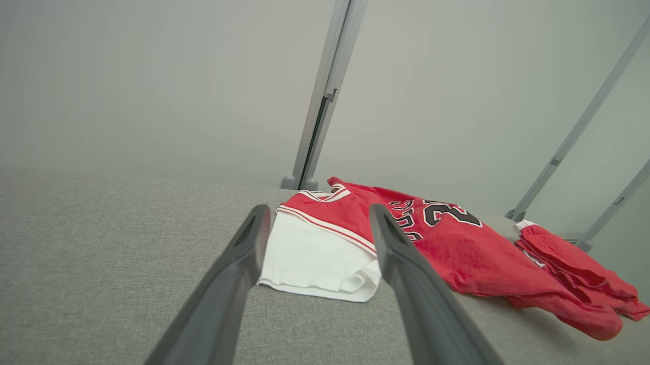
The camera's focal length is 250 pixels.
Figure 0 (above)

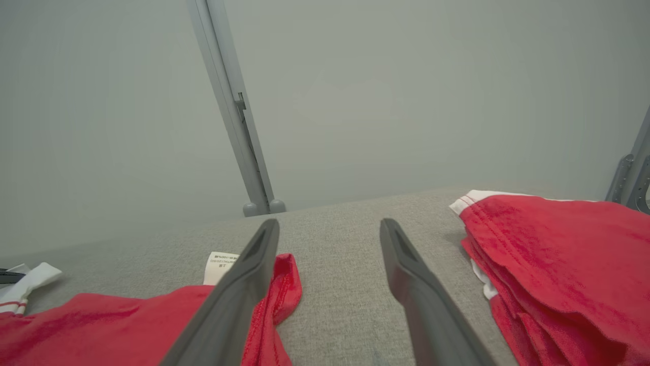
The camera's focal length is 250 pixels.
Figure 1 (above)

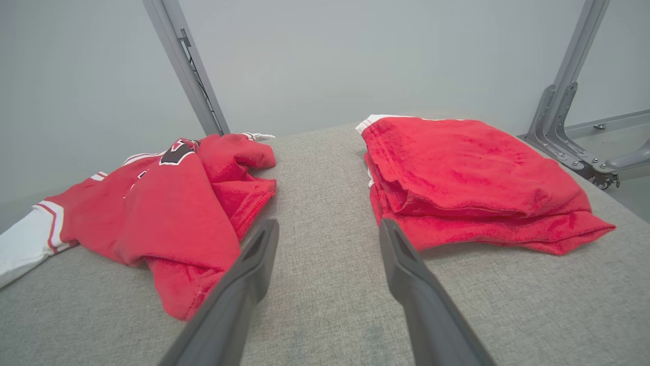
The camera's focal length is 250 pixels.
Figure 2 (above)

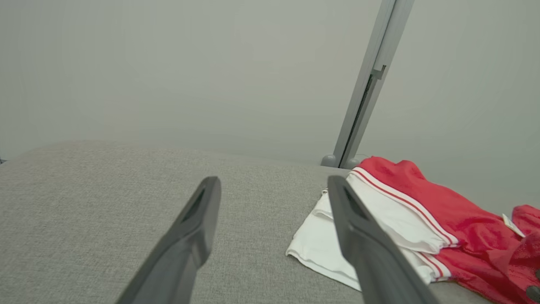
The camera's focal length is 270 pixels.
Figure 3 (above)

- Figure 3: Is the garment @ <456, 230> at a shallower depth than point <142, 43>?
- Yes.
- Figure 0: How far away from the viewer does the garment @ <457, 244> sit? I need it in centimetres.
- Around 30.3 cm.
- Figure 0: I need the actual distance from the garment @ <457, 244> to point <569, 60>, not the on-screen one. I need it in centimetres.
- Around 93.7 cm.
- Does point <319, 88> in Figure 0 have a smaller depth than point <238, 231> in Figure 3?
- No.
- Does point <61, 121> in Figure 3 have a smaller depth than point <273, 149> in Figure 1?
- No.
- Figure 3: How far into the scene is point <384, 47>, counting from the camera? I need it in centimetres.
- Around 64.1 cm.
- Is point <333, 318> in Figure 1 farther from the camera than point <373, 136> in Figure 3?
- No.
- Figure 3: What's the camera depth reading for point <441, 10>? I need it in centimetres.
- Around 60.2 cm.
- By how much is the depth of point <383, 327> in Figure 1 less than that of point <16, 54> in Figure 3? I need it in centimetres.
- 47.7 cm.
